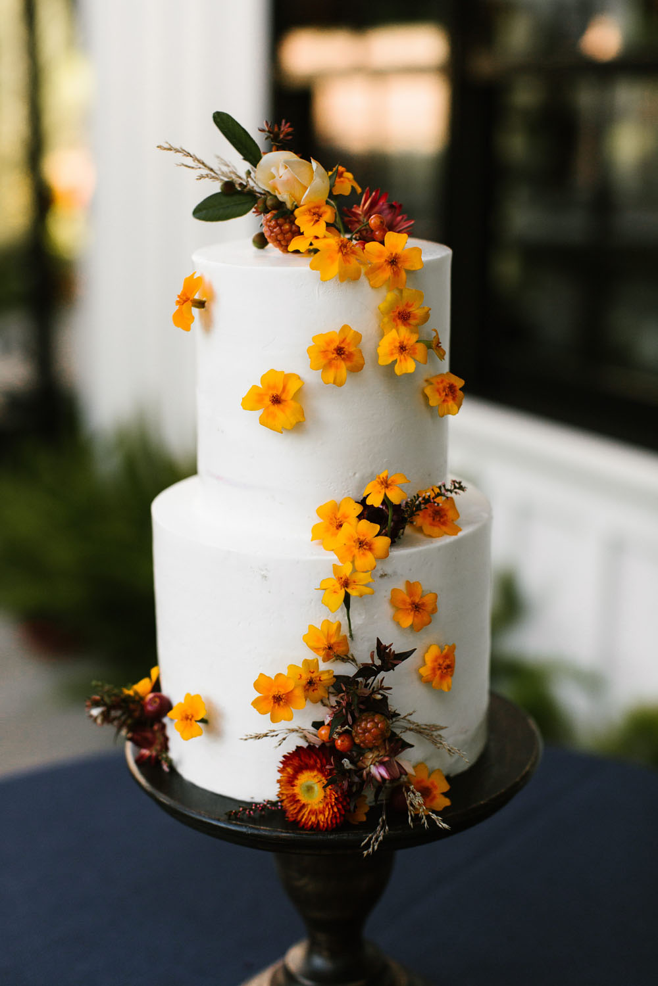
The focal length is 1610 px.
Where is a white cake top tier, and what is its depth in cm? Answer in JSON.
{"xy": [335, 417], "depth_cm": 95.4}
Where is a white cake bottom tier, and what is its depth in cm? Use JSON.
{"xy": [272, 616], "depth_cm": 96.0}
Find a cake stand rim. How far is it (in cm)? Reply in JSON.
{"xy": [285, 837], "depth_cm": 93.0}
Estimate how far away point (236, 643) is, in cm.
97.3
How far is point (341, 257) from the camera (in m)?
0.92
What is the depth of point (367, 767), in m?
0.94
